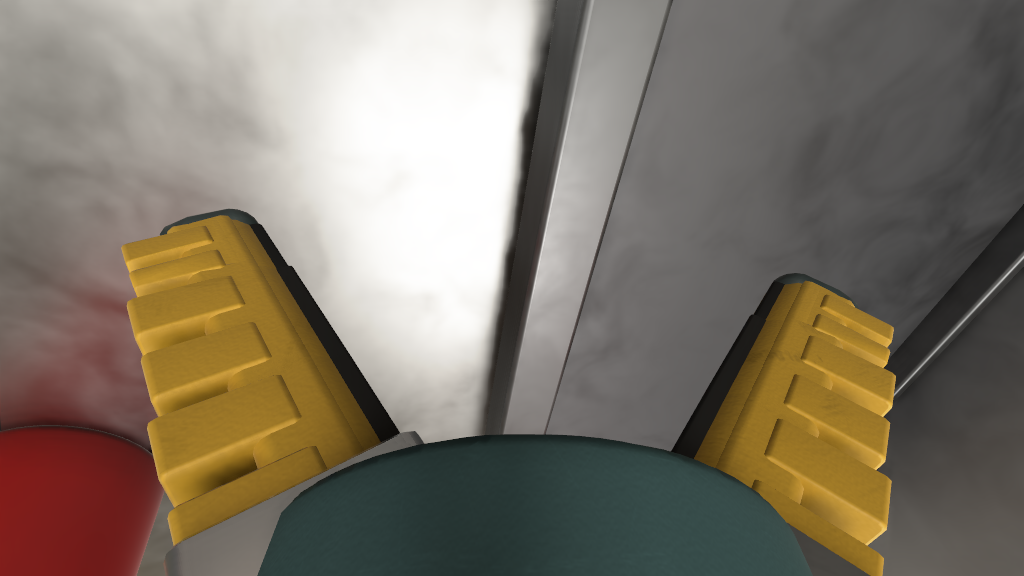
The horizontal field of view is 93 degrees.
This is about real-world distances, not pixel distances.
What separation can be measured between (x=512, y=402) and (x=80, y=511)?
27.4 cm

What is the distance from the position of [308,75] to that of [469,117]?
8.0 cm

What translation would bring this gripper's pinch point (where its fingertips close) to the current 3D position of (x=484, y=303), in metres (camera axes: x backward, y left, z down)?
(-0.227, 0.021, 0.009)

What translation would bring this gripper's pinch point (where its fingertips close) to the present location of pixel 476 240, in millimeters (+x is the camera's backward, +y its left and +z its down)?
(-192, 24, -32)

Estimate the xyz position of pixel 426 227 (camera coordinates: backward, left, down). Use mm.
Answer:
(-297, 52, -37)

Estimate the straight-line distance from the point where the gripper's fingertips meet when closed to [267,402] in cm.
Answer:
6.5

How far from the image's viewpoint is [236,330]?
0.074 meters

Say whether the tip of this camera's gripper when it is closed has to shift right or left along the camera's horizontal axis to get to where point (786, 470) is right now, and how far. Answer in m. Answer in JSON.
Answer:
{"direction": "right", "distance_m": 0.036}

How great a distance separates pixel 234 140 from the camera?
0.241 metres

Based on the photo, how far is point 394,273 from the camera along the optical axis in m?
0.312

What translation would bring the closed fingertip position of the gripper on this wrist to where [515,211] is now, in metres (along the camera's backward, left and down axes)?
(-0.185, 0.000, -0.049)

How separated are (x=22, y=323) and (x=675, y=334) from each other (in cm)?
42.0

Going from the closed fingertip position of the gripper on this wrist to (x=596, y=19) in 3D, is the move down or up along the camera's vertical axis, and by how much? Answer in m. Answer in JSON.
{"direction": "up", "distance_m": 0.112}

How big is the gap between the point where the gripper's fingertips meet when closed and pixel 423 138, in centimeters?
17.2

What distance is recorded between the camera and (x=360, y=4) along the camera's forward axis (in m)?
0.218

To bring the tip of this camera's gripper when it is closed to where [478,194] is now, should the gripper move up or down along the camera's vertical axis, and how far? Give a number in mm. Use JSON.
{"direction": "up", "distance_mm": 57}

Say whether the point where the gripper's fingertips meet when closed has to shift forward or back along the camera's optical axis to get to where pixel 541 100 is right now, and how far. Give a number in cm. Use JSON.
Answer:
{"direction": "forward", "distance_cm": 13.3}

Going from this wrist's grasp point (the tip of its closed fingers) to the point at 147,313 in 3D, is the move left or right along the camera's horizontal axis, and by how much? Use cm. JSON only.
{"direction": "left", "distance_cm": 5.7}

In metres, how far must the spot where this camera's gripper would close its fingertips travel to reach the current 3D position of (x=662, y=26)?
0.158

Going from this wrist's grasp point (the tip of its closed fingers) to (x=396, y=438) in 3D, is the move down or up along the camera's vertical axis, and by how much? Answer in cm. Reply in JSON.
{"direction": "down", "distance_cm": 1.7}
